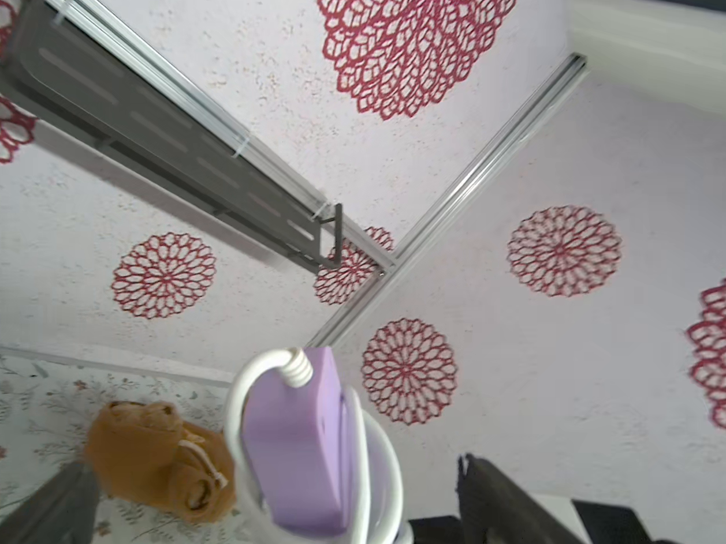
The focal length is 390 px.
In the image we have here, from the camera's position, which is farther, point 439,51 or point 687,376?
point 687,376

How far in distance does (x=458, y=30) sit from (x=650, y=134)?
0.410 m

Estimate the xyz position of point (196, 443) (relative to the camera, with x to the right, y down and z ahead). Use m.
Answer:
(-0.227, 0.219, 0.497)

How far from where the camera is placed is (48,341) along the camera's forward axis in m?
0.498

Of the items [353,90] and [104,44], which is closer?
[104,44]

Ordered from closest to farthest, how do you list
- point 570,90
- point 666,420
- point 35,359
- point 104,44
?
point 104,44 < point 35,359 < point 666,420 < point 570,90

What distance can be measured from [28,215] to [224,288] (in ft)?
1.056

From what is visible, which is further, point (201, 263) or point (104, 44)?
point (201, 263)

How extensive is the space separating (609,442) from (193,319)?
70.7 cm

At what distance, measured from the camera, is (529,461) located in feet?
2.435

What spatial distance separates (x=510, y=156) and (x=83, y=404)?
905 mm

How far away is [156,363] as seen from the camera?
66.0 cm

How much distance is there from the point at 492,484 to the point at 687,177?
33.65 inches

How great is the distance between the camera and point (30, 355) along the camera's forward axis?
46.4cm

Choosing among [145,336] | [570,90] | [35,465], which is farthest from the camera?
[570,90]

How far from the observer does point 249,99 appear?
0.486 m

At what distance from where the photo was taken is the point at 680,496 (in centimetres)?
65.9

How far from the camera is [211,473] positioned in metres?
0.464

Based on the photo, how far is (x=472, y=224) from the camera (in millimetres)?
908

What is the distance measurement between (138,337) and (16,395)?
200mm

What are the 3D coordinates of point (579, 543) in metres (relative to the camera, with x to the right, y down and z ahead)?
(0.035, 0.043, 0.075)

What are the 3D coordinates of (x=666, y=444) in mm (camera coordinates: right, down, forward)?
(435, 237, 680)

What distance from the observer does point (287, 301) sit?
79.6 centimetres
